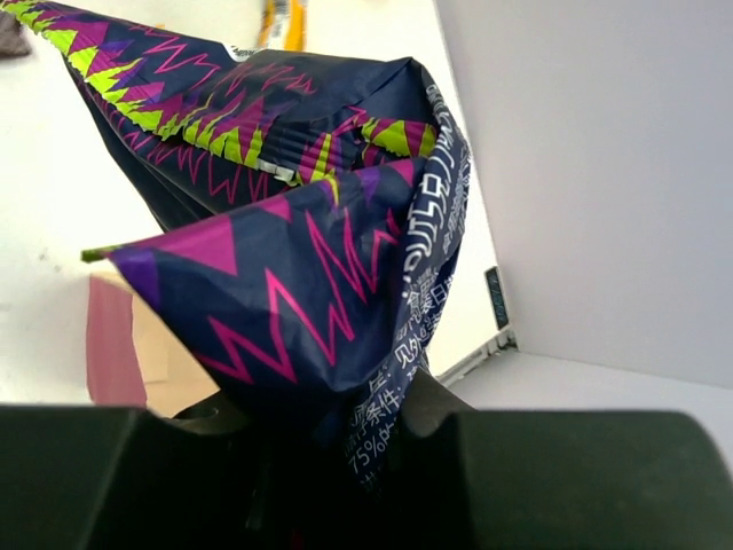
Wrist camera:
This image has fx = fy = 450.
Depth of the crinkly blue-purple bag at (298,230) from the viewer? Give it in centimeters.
6.5 centimeters
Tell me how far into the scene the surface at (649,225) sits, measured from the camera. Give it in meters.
0.575 meters
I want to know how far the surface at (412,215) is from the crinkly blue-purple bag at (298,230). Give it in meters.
0.023 meters
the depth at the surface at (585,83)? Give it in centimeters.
57.1 centimeters
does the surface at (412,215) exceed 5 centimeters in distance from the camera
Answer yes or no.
yes
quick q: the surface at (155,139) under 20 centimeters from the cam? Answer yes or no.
yes
